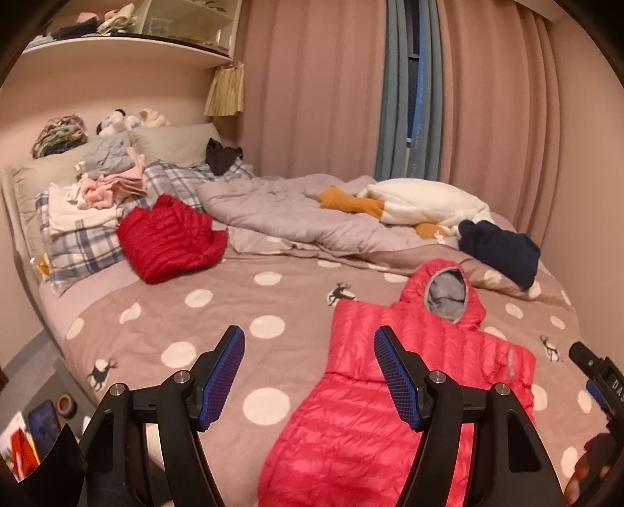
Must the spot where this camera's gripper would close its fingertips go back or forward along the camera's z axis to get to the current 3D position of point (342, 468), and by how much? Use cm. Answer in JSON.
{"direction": "forward", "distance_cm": 7.0}

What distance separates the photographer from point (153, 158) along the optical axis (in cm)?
87.8

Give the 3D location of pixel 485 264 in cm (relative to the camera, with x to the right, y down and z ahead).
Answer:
(52.7, -1.0, 59.2)

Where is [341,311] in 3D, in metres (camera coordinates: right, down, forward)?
(0.052, 0.075, 0.412)

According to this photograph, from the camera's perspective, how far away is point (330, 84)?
3.774 feet

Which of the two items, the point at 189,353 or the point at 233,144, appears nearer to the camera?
the point at 189,353

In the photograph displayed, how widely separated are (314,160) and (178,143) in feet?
2.765

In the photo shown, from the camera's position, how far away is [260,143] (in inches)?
58.04

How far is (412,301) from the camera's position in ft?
1.609

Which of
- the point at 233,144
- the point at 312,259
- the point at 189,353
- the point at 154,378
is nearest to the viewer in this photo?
the point at 154,378

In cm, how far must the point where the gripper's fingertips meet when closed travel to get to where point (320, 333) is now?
32.3

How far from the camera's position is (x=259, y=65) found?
1.179 m

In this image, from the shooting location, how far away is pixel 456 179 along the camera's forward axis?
3.705 feet

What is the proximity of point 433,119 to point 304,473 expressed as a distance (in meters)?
1.504

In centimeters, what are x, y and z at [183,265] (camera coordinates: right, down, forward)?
(-32.7, -0.6, 55.4)

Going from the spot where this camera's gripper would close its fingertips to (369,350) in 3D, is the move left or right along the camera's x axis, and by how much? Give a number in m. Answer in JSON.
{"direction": "right", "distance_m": 0.089}

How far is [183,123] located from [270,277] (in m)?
1.407

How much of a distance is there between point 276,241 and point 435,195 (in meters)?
0.583

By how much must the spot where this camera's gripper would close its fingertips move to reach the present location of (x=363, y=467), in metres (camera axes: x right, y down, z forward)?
(0.060, 0.194, 0.071)

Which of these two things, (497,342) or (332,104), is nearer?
(497,342)

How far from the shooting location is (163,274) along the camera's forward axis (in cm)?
53.5

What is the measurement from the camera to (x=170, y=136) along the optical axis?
1009 mm

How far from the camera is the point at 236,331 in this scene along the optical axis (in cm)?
10.1

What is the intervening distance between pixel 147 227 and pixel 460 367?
0.811 meters

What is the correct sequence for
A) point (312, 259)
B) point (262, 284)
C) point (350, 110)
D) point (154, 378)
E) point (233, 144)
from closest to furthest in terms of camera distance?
1. point (154, 378)
2. point (262, 284)
3. point (312, 259)
4. point (350, 110)
5. point (233, 144)

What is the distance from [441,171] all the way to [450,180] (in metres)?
0.077

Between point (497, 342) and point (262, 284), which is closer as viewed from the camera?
point (497, 342)
